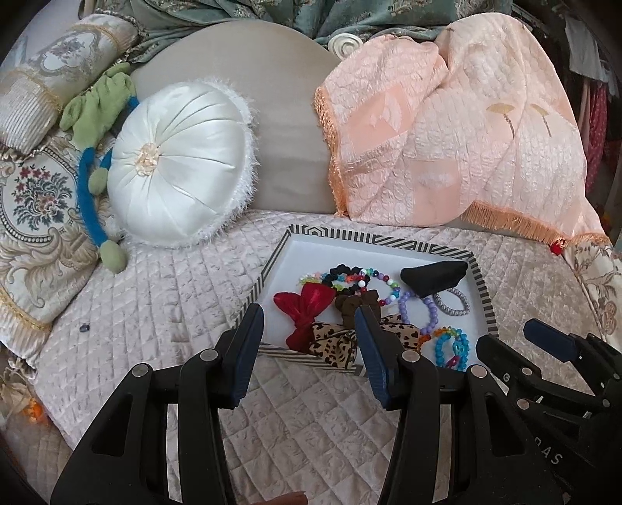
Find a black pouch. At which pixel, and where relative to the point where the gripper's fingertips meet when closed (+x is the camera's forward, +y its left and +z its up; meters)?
[433, 274], offset (0.184, -0.182, 0.007)

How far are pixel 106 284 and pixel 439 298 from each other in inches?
24.22

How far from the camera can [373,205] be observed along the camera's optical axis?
1.602 feet

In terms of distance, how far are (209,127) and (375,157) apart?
316 mm

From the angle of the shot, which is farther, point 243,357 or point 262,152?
point 262,152

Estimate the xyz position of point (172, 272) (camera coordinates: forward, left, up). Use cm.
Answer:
(38.6, 24.5, -3.2)

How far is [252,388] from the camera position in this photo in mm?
238

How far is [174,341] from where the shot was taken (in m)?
0.278

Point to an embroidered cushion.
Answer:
(35, 202)

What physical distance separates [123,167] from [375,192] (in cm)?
55.2

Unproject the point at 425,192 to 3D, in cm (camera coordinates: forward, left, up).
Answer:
(43.4, -23.7, 12.7)

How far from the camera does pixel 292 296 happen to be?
298 mm

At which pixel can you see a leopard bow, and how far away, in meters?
(334, 341), 0.253 meters

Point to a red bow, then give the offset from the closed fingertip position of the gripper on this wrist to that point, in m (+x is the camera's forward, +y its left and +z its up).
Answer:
[307,310], offset (0.160, 0.001, -0.034)

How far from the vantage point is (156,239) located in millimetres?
416

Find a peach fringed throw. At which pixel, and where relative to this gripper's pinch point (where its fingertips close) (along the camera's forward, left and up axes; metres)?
[447,148], offset (0.252, -0.275, 0.246)

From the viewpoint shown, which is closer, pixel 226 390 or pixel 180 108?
pixel 226 390

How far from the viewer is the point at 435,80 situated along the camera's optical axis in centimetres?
35.5

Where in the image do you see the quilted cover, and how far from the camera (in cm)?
(155, 310), 31.9 cm

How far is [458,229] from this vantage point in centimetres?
46.8

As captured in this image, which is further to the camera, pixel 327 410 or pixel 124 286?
pixel 124 286

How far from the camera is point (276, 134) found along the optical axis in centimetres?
46.6

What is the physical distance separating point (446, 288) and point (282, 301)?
0.243 meters
